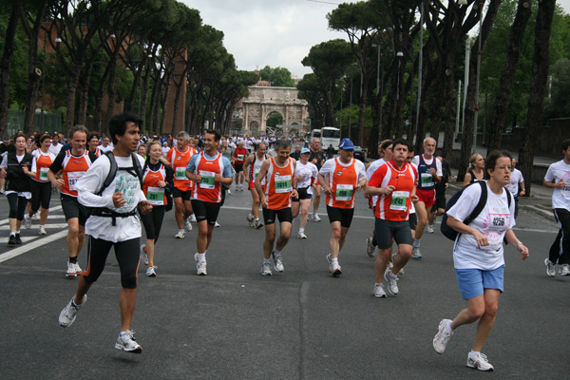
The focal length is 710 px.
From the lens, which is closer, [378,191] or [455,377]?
[455,377]

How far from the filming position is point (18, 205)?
1041 cm

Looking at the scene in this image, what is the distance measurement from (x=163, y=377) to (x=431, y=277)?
4.94 meters

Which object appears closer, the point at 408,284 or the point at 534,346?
the point at 534,346

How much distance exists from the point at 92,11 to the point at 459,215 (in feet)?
100

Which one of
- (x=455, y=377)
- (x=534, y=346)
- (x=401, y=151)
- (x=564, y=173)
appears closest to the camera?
(x=455, y=377)

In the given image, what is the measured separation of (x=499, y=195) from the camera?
5.31m

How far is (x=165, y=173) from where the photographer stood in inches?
340

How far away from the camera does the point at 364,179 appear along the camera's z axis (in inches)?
356

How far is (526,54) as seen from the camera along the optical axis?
62.9 m

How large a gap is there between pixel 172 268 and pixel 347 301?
8.50 ft

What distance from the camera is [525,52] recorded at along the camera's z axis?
62.8 m

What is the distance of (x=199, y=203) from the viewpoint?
862 centimetres

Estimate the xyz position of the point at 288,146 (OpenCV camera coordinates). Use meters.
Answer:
(0.04, -0.51, 8.45)

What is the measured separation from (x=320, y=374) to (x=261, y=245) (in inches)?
251

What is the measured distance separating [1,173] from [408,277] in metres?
6.28

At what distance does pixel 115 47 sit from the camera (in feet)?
119

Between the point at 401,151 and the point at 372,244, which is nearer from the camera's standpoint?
the point at 401,151

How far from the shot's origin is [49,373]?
4660 millimetres

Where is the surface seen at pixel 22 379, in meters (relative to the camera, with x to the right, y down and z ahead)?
(-1.67, 1.20, 4.53)

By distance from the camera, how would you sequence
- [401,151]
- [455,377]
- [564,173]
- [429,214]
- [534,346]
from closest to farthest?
[455,377]
[534,346]
[401,151]
[564,173]
[429,214]

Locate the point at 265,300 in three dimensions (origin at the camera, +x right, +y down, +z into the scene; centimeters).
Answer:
(-20, 111, 717)

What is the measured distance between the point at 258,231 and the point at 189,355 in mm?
7929
